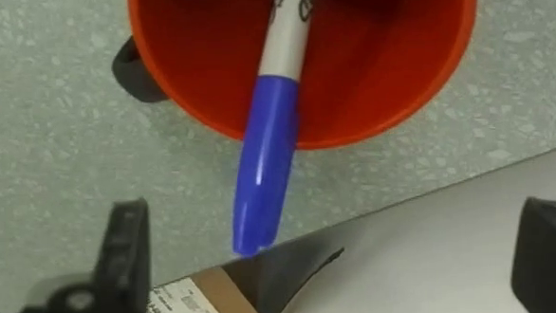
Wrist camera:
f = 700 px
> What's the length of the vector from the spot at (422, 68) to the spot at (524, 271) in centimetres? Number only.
6.1
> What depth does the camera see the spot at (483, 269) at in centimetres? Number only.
66.1
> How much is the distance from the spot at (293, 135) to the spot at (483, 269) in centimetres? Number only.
50.9
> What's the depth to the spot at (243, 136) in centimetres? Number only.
20.4
